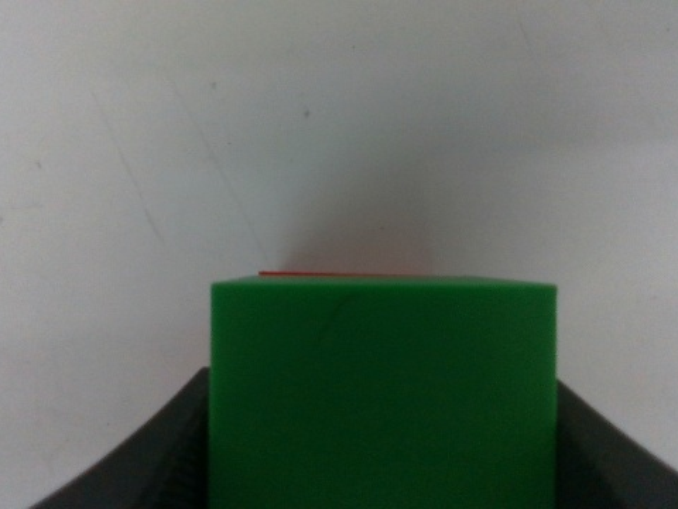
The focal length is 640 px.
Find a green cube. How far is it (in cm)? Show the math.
Pixel: (382, 407)
Edges: (211, 392), (555, 392)
Size in the image = 555 - 211 = 344 px
Real size ≈ 5.4 cm
Depth = focal length · real size / size in the image = 640 · 5.4 / 344 = 10.0 cm
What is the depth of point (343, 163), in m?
0.196
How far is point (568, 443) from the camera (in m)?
0.093
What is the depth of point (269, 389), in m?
0.098
